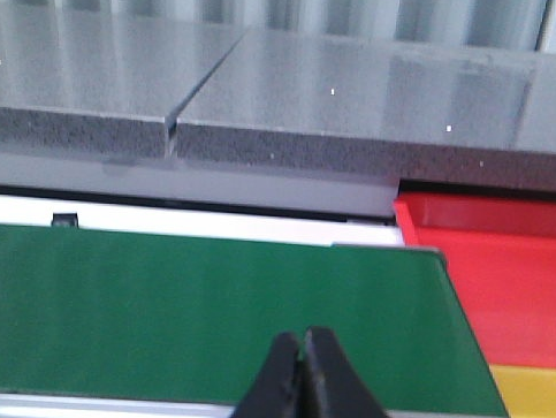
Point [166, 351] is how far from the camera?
0.279 meters.
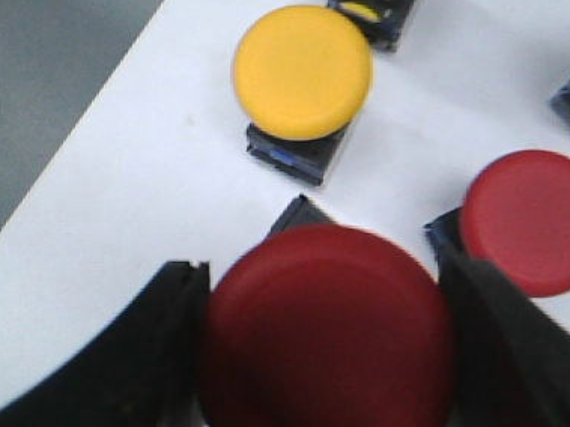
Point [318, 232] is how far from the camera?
0.115 meters.
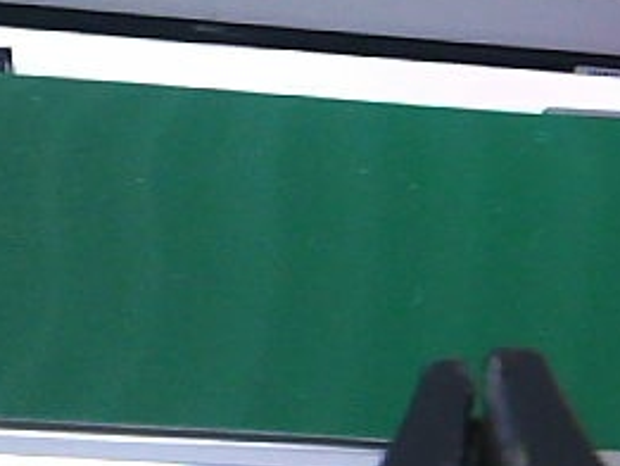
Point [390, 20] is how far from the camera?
0.553 meters.
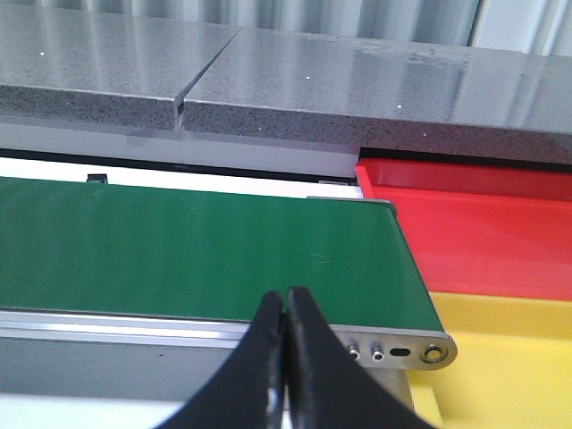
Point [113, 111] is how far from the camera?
0.512 meters.
